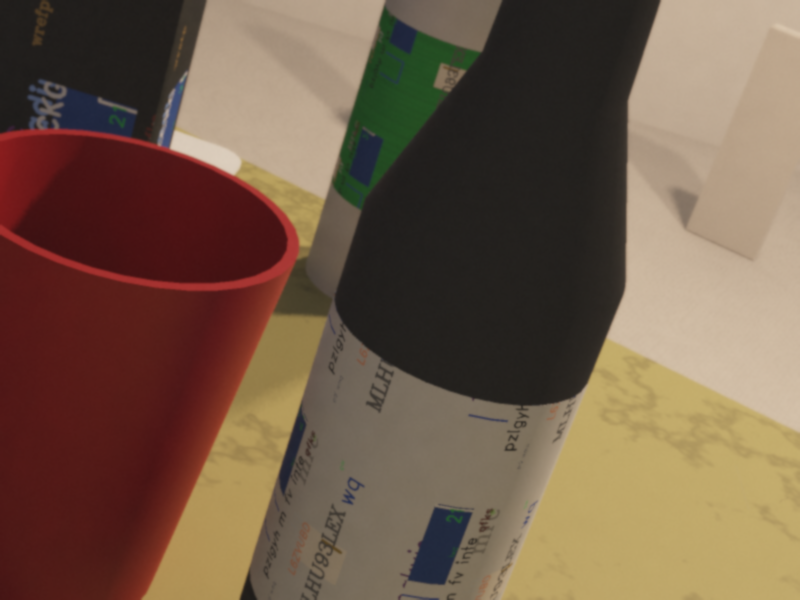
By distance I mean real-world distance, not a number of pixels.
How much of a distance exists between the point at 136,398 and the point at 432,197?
9.1cm

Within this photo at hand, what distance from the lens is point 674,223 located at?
3156 millimetres

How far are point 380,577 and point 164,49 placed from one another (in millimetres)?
292

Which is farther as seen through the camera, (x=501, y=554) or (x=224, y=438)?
(x=224, y=438)

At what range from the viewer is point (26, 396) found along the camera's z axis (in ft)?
1.14

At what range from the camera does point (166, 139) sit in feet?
2.07

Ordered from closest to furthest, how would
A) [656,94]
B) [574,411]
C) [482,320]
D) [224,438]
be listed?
[482,320] → [574,411] → [224,438] → [656,94]

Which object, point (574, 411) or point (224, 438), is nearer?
point (574, 411)

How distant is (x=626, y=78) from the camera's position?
301 millimetres

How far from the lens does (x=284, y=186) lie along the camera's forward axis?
693 millimetres

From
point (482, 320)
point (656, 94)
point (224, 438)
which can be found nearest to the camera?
point (482, 320)

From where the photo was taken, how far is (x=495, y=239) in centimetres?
30.0

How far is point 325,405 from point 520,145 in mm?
74

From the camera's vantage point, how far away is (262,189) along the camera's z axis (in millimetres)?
682

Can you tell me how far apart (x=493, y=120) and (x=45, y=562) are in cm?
16.3

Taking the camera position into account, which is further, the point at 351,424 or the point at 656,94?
the point at 656,94

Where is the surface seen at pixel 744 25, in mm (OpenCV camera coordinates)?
(838, -667, 3657)

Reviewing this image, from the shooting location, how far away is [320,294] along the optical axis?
603 mm

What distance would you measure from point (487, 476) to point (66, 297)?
0.10m

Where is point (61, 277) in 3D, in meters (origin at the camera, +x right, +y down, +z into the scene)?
(-0.074, -0.005, 0.328)

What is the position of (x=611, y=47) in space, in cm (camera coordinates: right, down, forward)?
(4.1, -4.9, 29.5)

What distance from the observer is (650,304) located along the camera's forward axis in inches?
106.96

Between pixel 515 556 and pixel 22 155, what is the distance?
160mm
